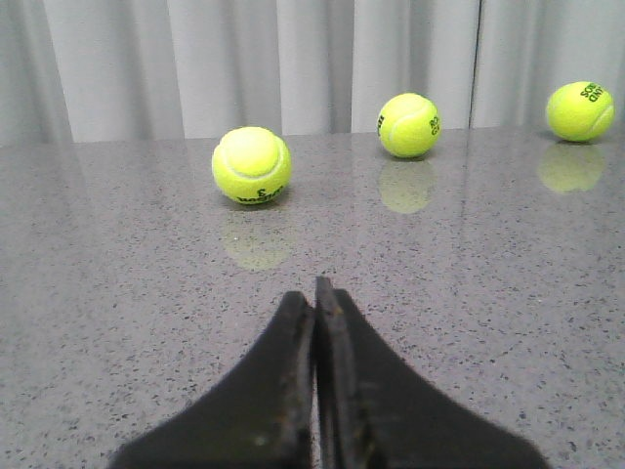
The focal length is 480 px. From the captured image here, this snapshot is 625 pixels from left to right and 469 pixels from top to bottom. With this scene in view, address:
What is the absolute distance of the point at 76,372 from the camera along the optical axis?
23.3 cm

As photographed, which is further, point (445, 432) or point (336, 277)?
point (336, 277)

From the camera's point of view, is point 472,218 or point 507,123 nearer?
point 472,218

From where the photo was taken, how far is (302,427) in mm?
67

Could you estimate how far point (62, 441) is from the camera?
0.195 meters

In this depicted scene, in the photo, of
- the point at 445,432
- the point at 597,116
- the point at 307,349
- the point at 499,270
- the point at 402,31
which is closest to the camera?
the point at 445,432

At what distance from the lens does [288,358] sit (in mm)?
84

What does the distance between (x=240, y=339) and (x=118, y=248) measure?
15.9cm

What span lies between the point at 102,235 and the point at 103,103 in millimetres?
336

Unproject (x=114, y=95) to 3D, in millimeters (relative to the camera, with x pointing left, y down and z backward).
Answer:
(267, -158, -649)

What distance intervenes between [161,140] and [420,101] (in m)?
0.369

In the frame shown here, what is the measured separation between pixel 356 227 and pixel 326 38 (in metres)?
0.347

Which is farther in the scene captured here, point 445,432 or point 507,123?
point 507,123

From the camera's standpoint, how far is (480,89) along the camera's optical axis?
63.2 cm

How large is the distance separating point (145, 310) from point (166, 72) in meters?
0.448

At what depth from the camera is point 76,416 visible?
8.16 inches

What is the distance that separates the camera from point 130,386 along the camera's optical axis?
22.2cm

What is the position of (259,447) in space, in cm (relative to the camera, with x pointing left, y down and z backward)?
(0.6, 2.8, -5.8)

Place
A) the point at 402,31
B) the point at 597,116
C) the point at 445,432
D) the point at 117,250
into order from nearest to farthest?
the point at 445,432 < the point at 117,250 < the point at 597,116 < the point at 402,31

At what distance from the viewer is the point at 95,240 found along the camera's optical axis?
37.5cm

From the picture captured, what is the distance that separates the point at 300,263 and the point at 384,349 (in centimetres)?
23.5

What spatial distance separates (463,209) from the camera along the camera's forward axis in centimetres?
38.9

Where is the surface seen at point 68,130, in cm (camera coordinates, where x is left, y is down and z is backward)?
(34.3, -11.6, -67.8)
